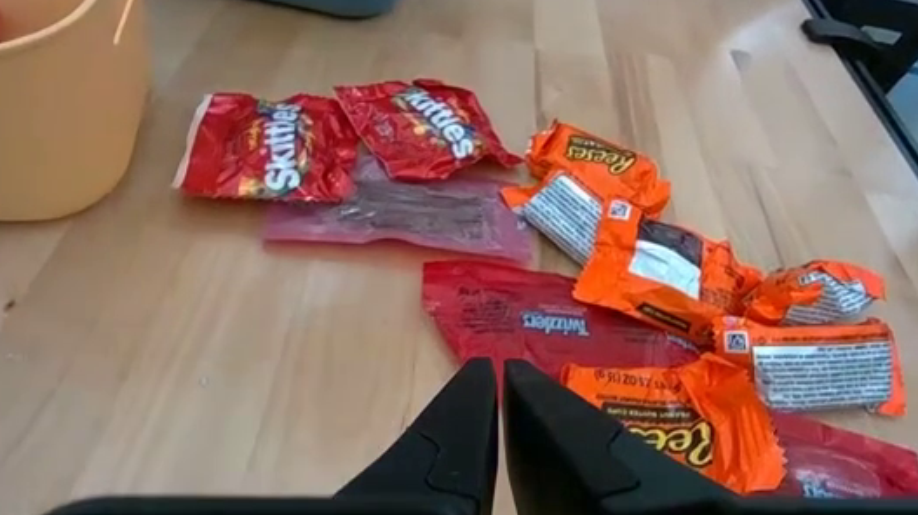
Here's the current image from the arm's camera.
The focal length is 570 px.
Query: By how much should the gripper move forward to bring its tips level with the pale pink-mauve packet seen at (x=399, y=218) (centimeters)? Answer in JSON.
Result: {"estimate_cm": 13.9}
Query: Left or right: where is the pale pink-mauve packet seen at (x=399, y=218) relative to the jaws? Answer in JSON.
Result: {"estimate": "left"}
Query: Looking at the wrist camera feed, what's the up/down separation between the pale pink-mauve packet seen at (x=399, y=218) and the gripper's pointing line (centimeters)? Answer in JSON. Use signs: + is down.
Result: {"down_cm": -0.2}
